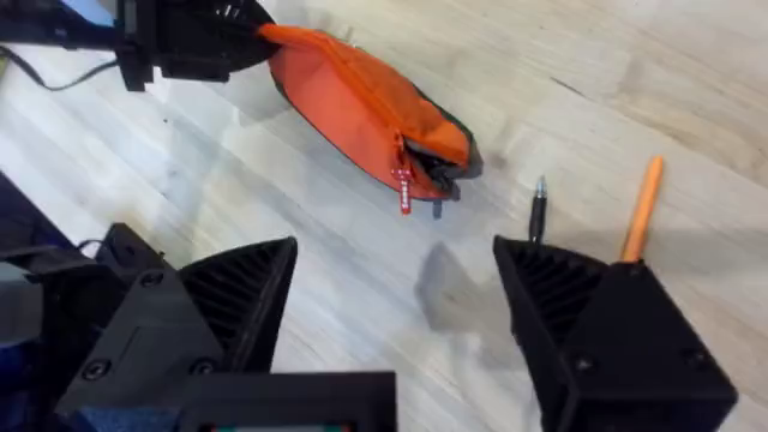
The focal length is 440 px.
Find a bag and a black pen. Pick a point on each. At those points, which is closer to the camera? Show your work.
Bag: at (399, 136), depth ~ 32.6 cm
Black pen: at (537, 222), depth ~ 36.8 cm
Comparison: 32.6 < 36.8
Closer: bag
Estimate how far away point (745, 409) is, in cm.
32.2
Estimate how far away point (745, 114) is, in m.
0.331
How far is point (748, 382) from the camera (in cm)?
32.2
